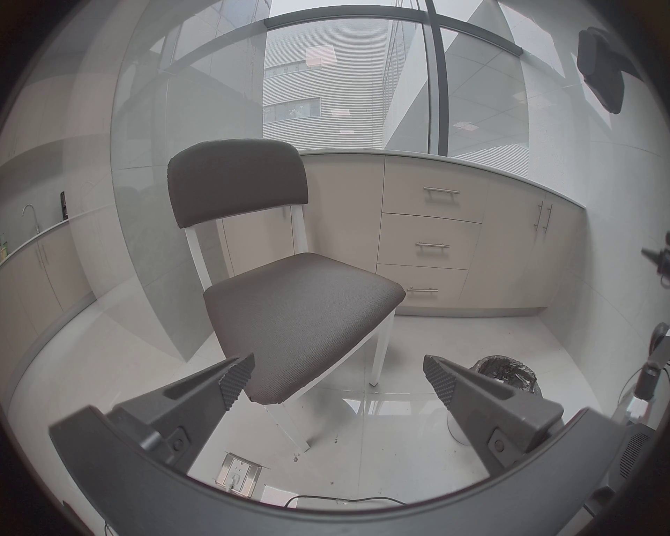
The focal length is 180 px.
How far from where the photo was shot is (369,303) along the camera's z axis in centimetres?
34.5

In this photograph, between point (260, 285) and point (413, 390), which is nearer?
point (260, 285)

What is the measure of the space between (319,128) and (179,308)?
1.394 m

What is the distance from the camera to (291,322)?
0.295m

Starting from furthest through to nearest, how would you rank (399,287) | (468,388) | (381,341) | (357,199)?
(357,199) → (381,341) → (399,287) → (468,388)

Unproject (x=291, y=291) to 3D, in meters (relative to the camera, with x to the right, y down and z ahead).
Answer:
(-0.093, 0.052, 0.381)

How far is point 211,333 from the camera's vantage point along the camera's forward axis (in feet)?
2.625

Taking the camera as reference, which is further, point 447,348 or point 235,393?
point 447,348

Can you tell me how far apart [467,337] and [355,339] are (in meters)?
0.859

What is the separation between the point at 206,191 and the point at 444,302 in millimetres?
1043

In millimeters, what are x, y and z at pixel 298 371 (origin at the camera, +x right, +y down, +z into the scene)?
(-48, 137, 216)

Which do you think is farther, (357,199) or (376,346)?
(376,346)

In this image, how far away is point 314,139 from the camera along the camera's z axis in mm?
1154

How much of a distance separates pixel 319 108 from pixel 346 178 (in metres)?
0.906

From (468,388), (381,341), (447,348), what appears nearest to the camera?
(468,388)

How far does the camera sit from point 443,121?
2.591ft

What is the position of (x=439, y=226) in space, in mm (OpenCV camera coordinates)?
(428, -170, 671)

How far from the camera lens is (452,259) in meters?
0.726

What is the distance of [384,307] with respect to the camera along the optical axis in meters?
0.344

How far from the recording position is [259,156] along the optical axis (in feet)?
1.359

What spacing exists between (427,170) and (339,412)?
3.022ft

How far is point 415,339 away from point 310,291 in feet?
2.239

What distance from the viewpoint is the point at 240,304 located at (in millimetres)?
340
